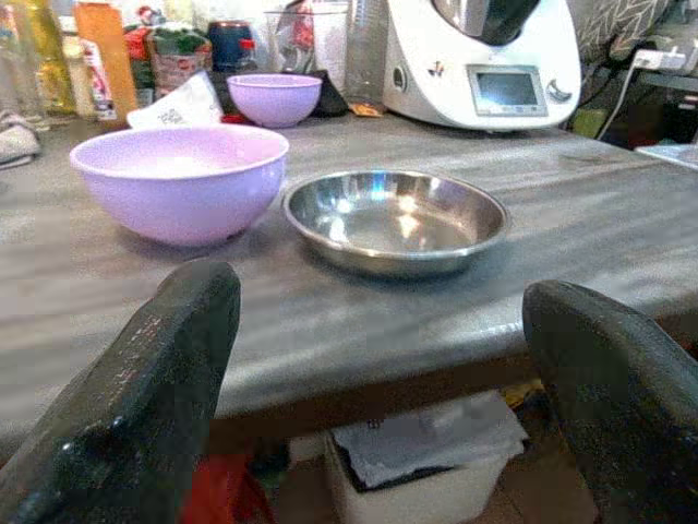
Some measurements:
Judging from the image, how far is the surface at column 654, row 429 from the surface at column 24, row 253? About 0.353 m.
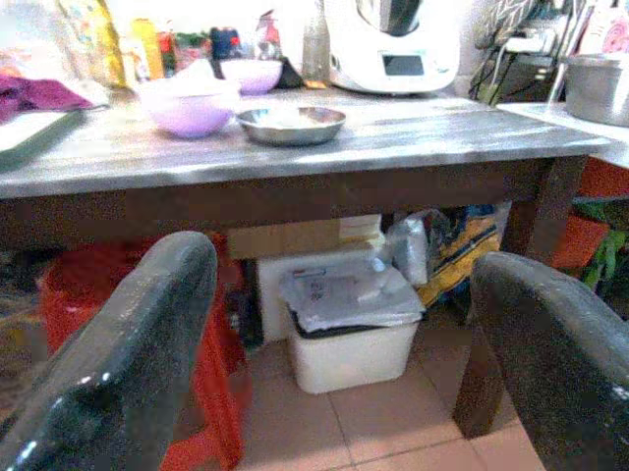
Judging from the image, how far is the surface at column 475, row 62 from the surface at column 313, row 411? About 1.095 m.
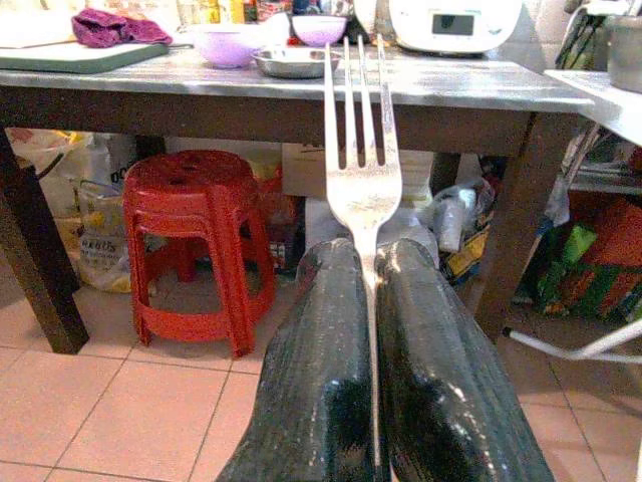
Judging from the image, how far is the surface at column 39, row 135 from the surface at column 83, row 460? About 0.955 m.
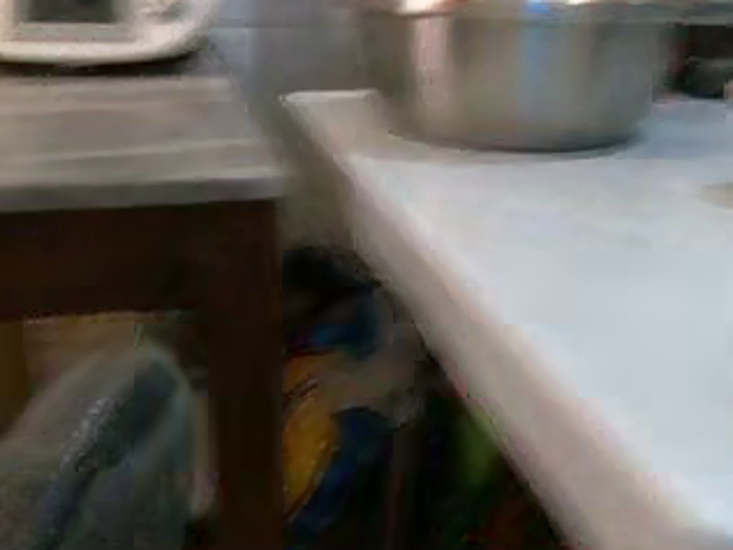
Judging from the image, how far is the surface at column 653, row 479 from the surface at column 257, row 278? About 0.411 m.
